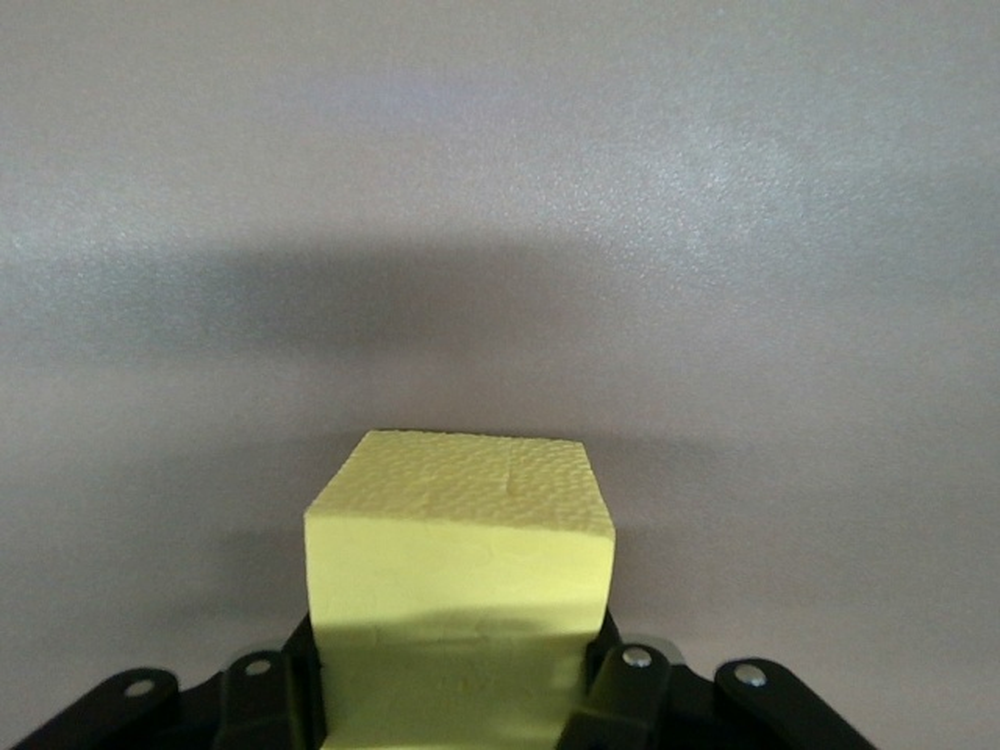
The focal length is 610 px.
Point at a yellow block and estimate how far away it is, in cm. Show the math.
Position in the image: (460, 550)
Edges: (307, 589), (606, 592)
Size in pixels = sqrt((606 - 307)^2 + (592 - 589)^2) = 299 px
True size: about 5.7 cm
Distance = focal length * true size / size in pixels = 610 * 5.7 / 299 = 11.6 cm
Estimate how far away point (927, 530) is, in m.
0.17
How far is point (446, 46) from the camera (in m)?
0.15
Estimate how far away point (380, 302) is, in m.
0.16
